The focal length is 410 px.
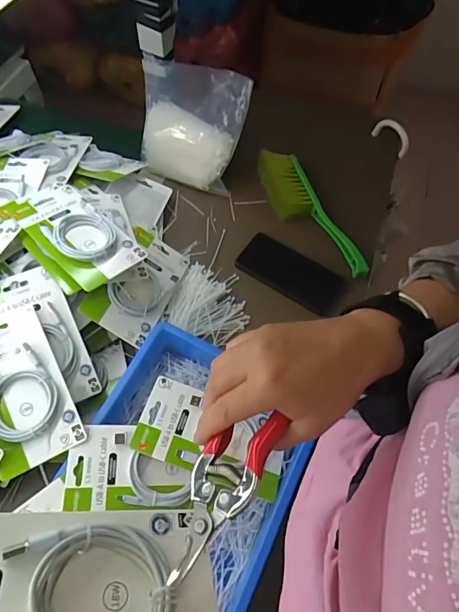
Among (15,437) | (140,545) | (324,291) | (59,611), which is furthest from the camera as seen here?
(324,291)

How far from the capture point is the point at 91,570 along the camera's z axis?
0.827ft

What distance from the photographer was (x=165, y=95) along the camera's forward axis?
67.9 centimetres

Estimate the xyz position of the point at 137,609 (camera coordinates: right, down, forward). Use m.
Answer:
(-0.054, 0.179, 0.247)

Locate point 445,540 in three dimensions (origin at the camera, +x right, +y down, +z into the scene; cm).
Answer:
(10.0, 10.9, 19.9)

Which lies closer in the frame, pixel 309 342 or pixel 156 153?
pixel 309 342

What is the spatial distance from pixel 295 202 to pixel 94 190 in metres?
0.34

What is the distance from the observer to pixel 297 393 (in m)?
0.27

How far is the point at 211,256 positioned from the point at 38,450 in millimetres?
384

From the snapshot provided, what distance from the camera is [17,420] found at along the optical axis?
47.2 cm

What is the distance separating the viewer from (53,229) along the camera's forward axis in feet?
1.77

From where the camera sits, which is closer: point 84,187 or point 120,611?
point 120,611

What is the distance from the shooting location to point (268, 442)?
0.920 feet

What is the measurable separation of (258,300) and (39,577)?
475 millimetres

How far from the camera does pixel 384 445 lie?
0.31m

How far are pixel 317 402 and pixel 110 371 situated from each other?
1.240ft

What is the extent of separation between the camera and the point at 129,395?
0.55 meters

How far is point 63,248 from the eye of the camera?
0.52 metres

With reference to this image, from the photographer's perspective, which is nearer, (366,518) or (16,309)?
(366,518)

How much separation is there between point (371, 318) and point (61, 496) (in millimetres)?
380

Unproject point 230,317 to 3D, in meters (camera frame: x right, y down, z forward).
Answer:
(0.000, 0.017, 0.634)

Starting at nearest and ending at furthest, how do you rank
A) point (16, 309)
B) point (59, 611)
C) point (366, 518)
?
point (59, 611), point (366, 518), point (16, 309)

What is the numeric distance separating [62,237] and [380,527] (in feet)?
1.53
